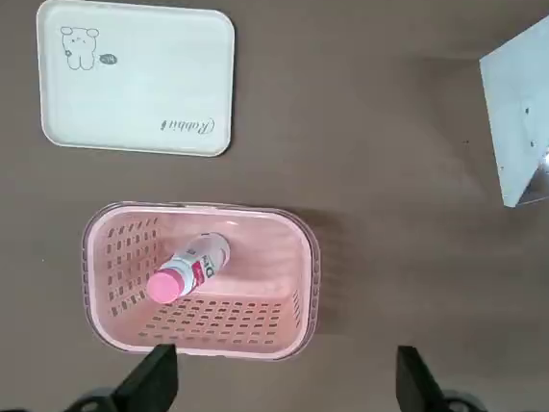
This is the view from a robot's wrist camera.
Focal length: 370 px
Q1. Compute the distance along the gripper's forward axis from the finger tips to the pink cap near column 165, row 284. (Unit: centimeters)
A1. 27.2 cm or so.

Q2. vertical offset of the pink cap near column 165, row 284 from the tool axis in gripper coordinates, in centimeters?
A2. You'd move 4.8 cm down.

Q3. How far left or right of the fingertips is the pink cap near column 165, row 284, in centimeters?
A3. Maybe 16.4 cm to the left.

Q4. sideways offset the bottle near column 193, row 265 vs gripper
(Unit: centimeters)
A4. It comes to 14.7 cm to the left.

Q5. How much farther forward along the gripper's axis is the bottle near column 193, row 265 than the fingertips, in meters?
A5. About 0.321 m.

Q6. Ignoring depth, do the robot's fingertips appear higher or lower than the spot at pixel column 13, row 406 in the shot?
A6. The robot's fingertips are higher in the shot.

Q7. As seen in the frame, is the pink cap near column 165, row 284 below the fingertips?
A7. No.

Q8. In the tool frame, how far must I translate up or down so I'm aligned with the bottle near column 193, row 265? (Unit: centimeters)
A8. You'd move 3.7 cm down.

